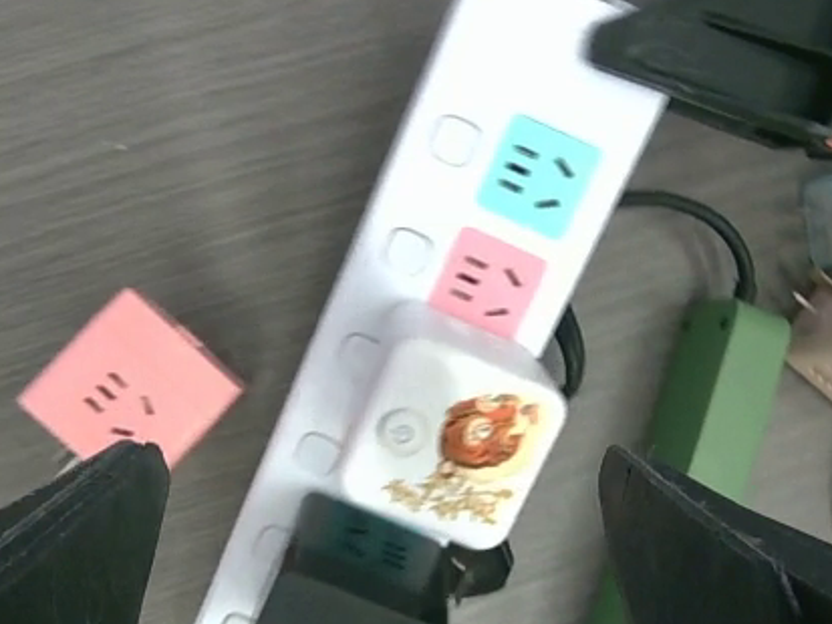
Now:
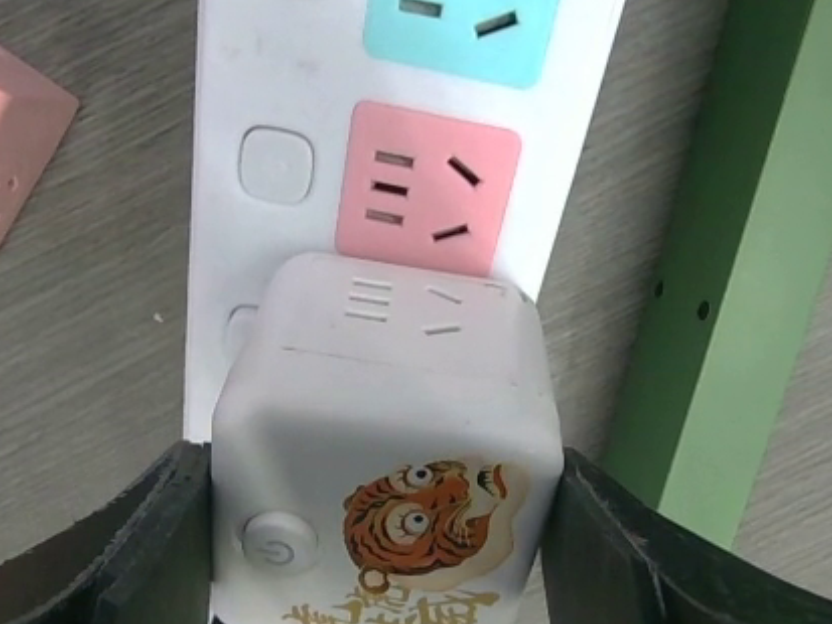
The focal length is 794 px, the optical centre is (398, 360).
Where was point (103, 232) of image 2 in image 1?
[242, 473]
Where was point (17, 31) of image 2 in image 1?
[215, 337]
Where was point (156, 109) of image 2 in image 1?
hidden
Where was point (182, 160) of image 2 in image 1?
hidden
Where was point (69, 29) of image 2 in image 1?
[249, 340]
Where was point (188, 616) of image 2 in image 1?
on the gripper
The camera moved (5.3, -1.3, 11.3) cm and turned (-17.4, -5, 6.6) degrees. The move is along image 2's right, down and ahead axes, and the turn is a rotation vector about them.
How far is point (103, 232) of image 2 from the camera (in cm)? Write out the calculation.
Match in image 1: (242, 473)
Lens distortion: small
With the camera's turn undone = (242, 473) rotated by (17.4, 5, -6.6) degrees = (313, 244)
Parallax in x = 313 − 103 = 210 px
Pixels from centre = 313 − 398 = -85 px
Depth = (focal length × move right − pixels from centre × move ahead) ÷ parallax = (794 × 5.3 − (-85) × 11.3) ÷ 210 = (4208.2 − (-960.5)) ÷ 210 = 5168.7 ÷ 210 = 24.6 cm
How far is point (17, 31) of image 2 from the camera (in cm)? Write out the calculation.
Match in image 1: (215, 337)
Lens distortion: small
With the camera's turn undone = (215, 337) rotated by (17.4, 5, -6.6) degrees = (264, 107)
Parallax in x = 264 − 17 = 247 px
Pixels from centre = 264 − 398 = -134 px
Depth = (focal length × move right − pixels from centre × move ahead) ÷ parallax = (794 × 5.3 − (-134) × 11.3) ÷ 247 = (4208.2 − (-1514.2)) ÷ 247 = 5722.4 ÷ 247 = 23.2 cm
